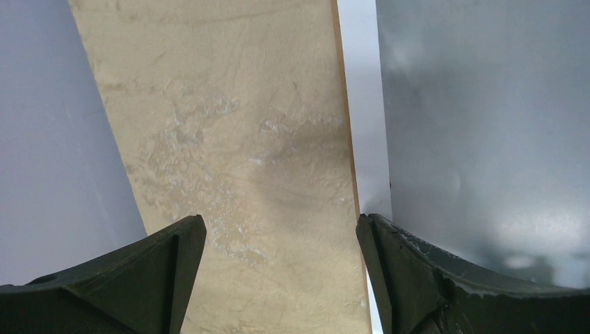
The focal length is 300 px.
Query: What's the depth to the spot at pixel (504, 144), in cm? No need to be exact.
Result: 12
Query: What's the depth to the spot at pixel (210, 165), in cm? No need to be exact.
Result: 20
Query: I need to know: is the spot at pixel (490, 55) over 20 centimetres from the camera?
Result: Nope.
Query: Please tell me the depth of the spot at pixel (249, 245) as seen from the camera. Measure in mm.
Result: 205
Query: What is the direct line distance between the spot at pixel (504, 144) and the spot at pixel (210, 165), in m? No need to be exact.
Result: 0.16
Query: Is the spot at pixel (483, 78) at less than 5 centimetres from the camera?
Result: Nope.
